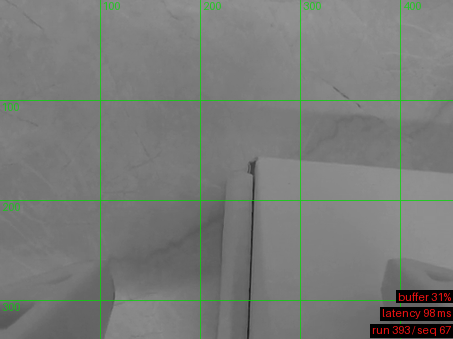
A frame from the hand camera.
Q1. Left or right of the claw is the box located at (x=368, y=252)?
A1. right

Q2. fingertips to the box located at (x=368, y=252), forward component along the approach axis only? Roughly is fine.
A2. approximately 16 millimetres

